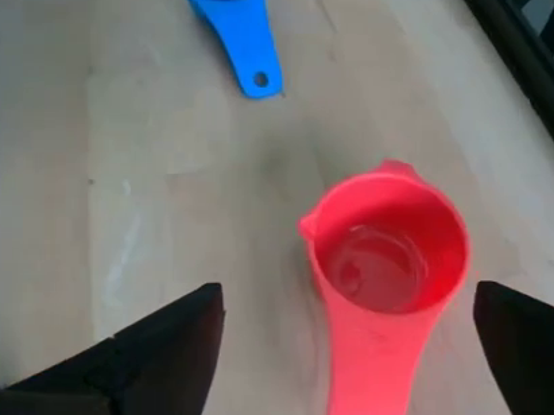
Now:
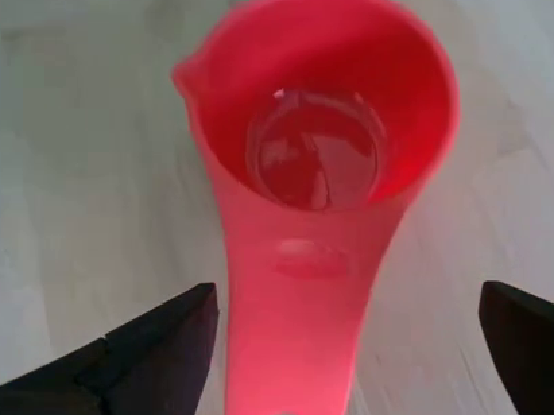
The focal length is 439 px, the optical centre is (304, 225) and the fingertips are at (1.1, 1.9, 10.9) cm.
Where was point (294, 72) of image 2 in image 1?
[365, 218]
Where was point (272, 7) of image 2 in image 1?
[358, 185]
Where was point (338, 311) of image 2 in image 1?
[396, 375]
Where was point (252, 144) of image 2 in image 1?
[333, 260]
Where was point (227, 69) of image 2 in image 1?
[327, 218]
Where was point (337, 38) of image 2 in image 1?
[394, 201]
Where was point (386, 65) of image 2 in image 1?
[424, 219]
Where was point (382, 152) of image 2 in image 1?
[419, 274]
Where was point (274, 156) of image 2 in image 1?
[351, 269]
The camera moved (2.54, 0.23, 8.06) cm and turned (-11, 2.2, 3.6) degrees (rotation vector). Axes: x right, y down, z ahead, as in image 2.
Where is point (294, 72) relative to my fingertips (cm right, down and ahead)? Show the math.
In image 1: (365, 218)
Lens distortion: small
Corrected for the turn = (365, 218) rotated by (11, -2.2, -3.6) degrees = (346, 129)
Disparity in y = 129 - 72 = 57 px
Pixels from centre = 129 - 225 = -96 px
Depth = (focal length × move down - pixels from centre × move ahead) / disparity = (439 × 0.23 - (-96) × 8.06) / 57 = (100.97 - (-773.76)) / 57 = 874.73 / 57 = 15.3 cm
Right of the camera = (x - centre x) × depth / focal length = (294 - 304) × 15.3 / 439 = -0.3 cm
Down from the camera = (y - centre y) × depth / focal length = (72 - 225) × 15.3 / 439 = -5.3 cm
From the fingertips = (right, down, depth) - fingertips = (-0.3, -5.3, 15.3) - (1.1, 1.9, 10.9) = (-1.4, -7.2, 4.4) cm
Would closing now pinch that exact spot? no
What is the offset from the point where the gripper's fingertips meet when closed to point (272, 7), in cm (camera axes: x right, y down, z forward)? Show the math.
In image 1: (358, 185)
Lens distortion: small
Corrected for the turn = (358, 185) rotated by (11, -2.2, -3.6) degrees = (337, 95)
Disparity in y = 95 - 7 = 88 px
Pixels from centre = 95 - 225 = -130 px
Depth = (focal length × move down - pixels from centre × move ahead) / disparity = (439 × 0.23 - (-130) × 8.06) / 88 = (100.97 - (-1047.8)) / 88 = 1148.77 / 88 = 13.1 cm
Right of the camera = (x - centre x) × depth / focal length = (272 - 304) × 13.1 / 439 = -1.0 cm
Down from the camera = (y - centre y) × depth / focal length = (7 - 225) × 13.1 / 439 = -6.5 cm
From the fingertips = (right, down, depth) - fingertips = (-1.0, -6.5, 13.1) - (1.1, 1.9, 10.9) = (-2.1, -8.4, 2.2) cm
Would closing now pinch that exact spot? no
